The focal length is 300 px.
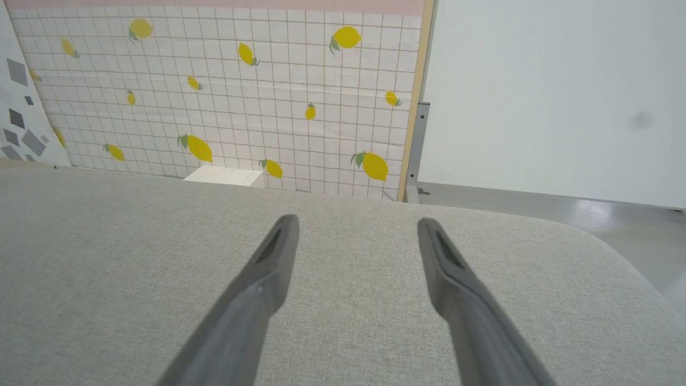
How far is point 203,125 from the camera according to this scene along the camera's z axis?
3.208ft

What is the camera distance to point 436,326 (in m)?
0.26

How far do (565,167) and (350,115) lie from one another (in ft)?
2.59

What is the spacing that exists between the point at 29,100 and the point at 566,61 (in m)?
1.78

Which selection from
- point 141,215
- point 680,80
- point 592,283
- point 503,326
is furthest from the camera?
point 680,80

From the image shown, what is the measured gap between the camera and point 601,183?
1.04 meters

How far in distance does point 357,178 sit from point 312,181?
0.507ft

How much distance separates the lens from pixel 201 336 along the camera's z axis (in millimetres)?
61

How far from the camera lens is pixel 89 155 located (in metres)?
1.11

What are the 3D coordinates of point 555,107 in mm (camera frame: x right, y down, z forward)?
(682, -273, 945)

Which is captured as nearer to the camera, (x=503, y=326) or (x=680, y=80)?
(x=503, y=326)

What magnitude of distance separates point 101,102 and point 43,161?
0.46m

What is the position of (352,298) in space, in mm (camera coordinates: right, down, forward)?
(9, 99, 279)

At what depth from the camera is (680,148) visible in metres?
0.94

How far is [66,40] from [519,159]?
152.8 cm

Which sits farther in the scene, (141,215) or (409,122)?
(409,122)

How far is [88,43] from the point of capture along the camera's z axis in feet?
2.94

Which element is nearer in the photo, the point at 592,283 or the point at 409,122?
the point at 592,283

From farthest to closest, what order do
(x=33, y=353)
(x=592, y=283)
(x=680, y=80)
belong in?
(x=680, y=80) > (x=592, y=283) > (x=33, y=353)

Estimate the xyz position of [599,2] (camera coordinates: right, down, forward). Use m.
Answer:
(0.709, -0.528, 0.792)

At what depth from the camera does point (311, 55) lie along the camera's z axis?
2.696ft

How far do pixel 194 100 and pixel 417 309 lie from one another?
0.94 m

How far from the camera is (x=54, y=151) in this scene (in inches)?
44.29
